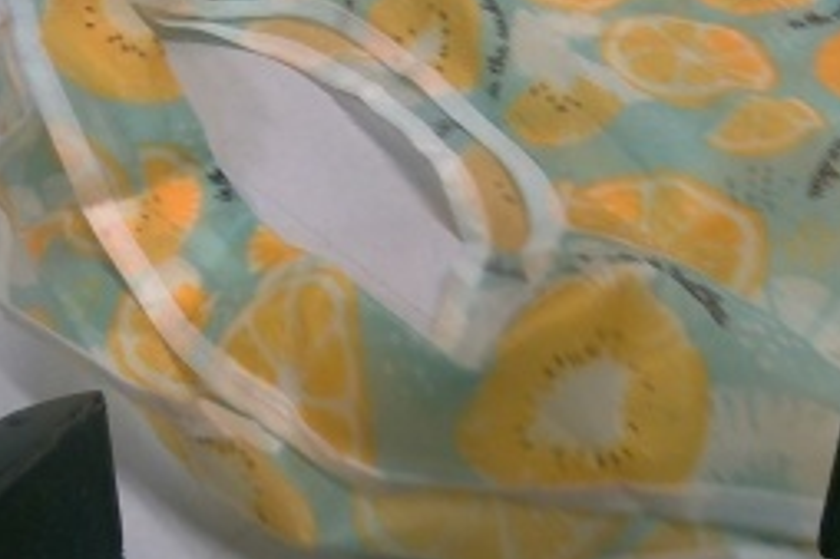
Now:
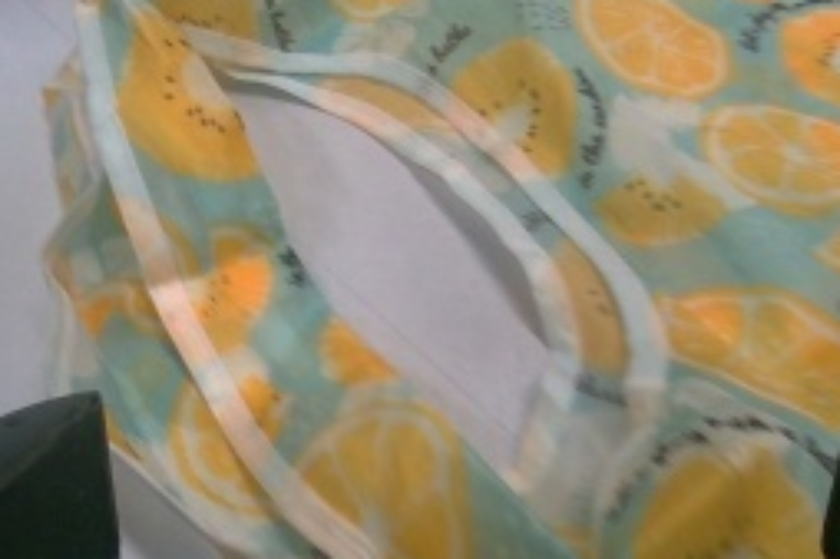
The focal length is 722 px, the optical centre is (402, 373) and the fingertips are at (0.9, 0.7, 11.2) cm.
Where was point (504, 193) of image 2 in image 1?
[417, 106]
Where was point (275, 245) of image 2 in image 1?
[203, 166]
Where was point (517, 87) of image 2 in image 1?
[427, 11]
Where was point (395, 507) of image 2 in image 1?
[302, 356]
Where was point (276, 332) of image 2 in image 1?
[207, 243]
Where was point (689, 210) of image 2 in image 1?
[589, 108]
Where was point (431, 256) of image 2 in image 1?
[352, 169]
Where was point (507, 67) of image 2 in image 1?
out of view
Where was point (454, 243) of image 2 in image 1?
[373, 156]
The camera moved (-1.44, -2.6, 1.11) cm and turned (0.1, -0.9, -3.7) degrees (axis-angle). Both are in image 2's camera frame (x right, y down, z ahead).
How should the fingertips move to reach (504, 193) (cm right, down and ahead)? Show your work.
Same point in image 1: (417, 106)
Lens distortion: small
With the camera's turn undone = (417, 106) rotated by (-0.1, 0.9, 3.7) degrees = (445, 109)
Shift in y = 109 - 193 = -84 px
Pixels from centre = 109 - 373 = -264 px
Depth = (focal length × move down - pixels from centre × move ahead) / shift = (722 × (-2.6) - (-264) × 1.11) / (-84) = (-1877.2 - (-293.04)) / (-84) = -1584.16 / (-84) = 18.9 cm
Right of the camera = (x - centre x) × depth / focal length = (504 - 402) × 18.9 / 722 = 2.7 cm
Down from the camera = (y - centre y) × depth / focal length = (193 - 373) × 18.9 / 722 = -4.7 cm
From the fingertips = (right, down, depth) - fingertips = (2.7, -4.7, 18.9) - (0.9, 0.7, 11.2) = (1.8, -5.4, 7.7) cm
Is that point where the fingertips would close? no
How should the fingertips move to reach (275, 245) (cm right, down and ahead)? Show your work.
Same point in image 1: (203, 166)
Lens distortion: small
With the camera's turn undone = (203, 166) rotated by (-0.1, 0.9, 3.7) degrees = (229, 156)
Shift in y = 156 - 245 = -89 px
Pixels from centre = 156 - 373 = -217 px
Depth = (focal length × move down - pixels from centre × move ahead) / shift = (722 × (-2.6) - (-217) × 1.11) / (-89) = (-1877.2 - (-240.87)) / (-89) = -1636.33 / (-89) = 18.4 cm
Right of the camera = (x - centre x) × depth / focal length = (275 - 402) × 18.4 / 722 = -3.2 cm
Down from the camera = (y - centre y) × depth / focal length = (245 - 373) × 18.4 / 722 = -3.3 cm
From the fingertips = (right, down, depth) - fingertips = (-3.2, -3.3, 18.4) - (0.9, 0.7, 11.2) = (-4.1, -4.0, 7.2) cm
Is that point where the fingertips would close? no
